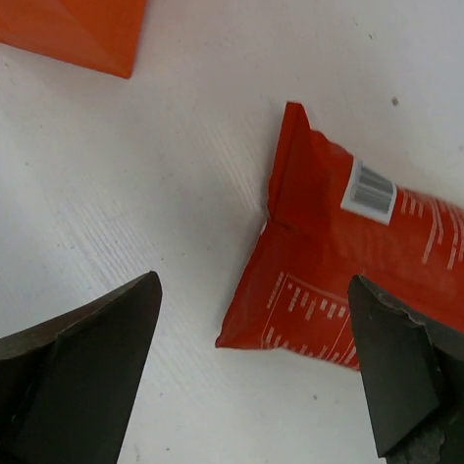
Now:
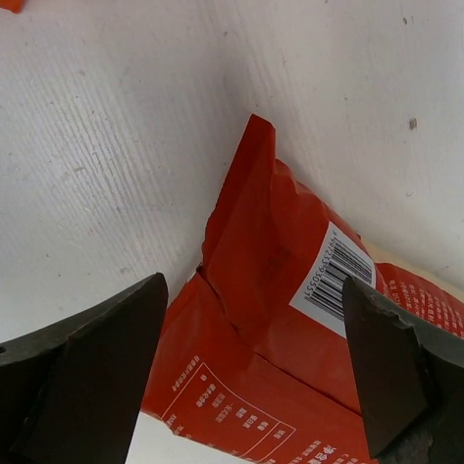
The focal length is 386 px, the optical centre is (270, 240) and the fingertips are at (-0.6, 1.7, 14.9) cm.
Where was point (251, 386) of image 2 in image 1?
[327, 277]
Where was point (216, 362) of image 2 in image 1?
[297, 269]
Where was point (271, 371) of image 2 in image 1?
[339, 261]
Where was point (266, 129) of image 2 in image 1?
[299, 109]
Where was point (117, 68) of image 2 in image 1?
[190, 101]
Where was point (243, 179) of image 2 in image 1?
[290, 145]
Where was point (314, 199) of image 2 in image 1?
[341, 148]
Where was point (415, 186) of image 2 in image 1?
[410, 146]
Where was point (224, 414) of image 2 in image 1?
[310, 311]
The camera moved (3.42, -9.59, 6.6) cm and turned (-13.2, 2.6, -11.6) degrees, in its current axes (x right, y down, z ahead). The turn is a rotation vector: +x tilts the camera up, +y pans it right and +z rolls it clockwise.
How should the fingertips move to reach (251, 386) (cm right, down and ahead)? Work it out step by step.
In image 1: (327, 277)
Lens distortion: small
With the camera's turn undone = (327, 277) rotated by (13.2, -2.6, 11.6) degrees = (310, 197)
Disparity in y = 197 - 386 = -189 px
Pixels from centre = 197 - 240 = -43 px
Depth = (focal length × move down - pixels from centre × move ahead) / disparity = (386 × (-9.59) - (-43) × 6.6) / (-189) = (-3701.74 - (-283.8)) / (-189) = -3417.94 / (-189) = 18.1 cm
Right of the camera = (x - centre x) × depth / focal length = (251 - 270) × 18.1 / 386 = -0.9 cm
Down from the camera = (y - centre y) × depth / focal length = (386 - 240) × 18.1 / 386 = 6.8 cm
Offset = (right, down, depth) - fingertips = (-0.9, 6.8, 18.1) - (-0.6, 1.7, 14.9) = (-0.3, 5.1, 3.2) cm
If I closed now, would that point be between the fingertips? no
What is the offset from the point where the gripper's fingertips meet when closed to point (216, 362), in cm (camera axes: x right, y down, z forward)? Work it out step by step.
In image 1: (297, 269)
Lens distortion: small
With the camera's turn undone = (297, 269) rotated by (13.2, -2.6, 11.6) degrees = (282, 183)
Disparity in y = 183 - 362 = -179 px
Pixels from centre = 183 - 240 = -57 px
Depth = (focal length × move down - pixels from centre × move ahead) / disparity = (386 × (-9.59) - (-57) × 6.6) / (-179) = (-3701.74 - (-376.2)) / (-179) = -3325.54 / (-179) = 18.6 cm
Right of the camera = (x - centre x) × depth / focal length = (216 - 270) × 18.6 / 386 = -2.6 cm
Down from the camera = (y - centre y) × depth / focal length = (362 - 240) × 18.6 / 386 = 5.9 cm
Offset = (right, down, depth) - fingertips = (-2.6, 5.9, 18.6) - (-0.6, 1.7, 14.9) = (-2.0, 4.2, 3.7) cm
If I closed now, would that point be between the fingertips? no
